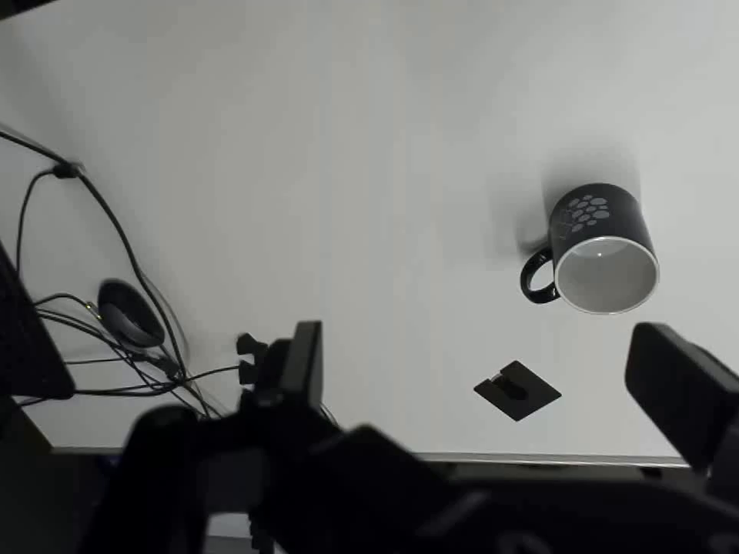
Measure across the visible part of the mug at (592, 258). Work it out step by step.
Real span ≈ 11.9 cm
Edges: (583, 311), (606, 184)
Span in the image = √((606 − 583)² + (311 − 184)²) = 129 px
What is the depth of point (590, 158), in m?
0.524
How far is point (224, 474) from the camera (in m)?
0.111
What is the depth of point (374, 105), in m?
0.544
